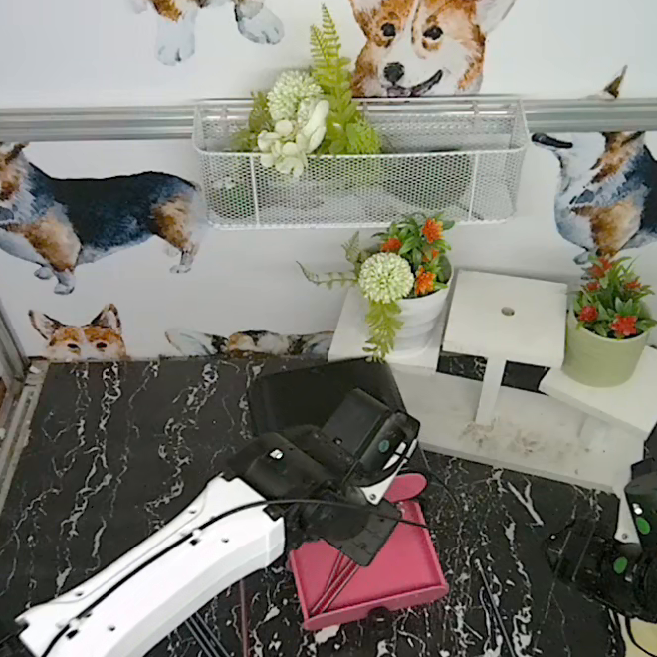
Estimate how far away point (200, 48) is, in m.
0.894
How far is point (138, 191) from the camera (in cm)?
103.0
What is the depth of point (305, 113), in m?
0.802
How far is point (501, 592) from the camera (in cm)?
97.0
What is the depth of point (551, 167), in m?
1.020
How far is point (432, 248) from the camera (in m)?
0.905
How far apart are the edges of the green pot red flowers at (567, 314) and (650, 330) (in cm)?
9.9
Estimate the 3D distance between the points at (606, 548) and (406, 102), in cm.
61.3
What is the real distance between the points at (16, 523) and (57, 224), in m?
0.431
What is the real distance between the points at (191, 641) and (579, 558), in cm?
49.5
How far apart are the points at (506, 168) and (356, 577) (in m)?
0.564
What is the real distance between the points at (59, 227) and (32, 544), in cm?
45.5
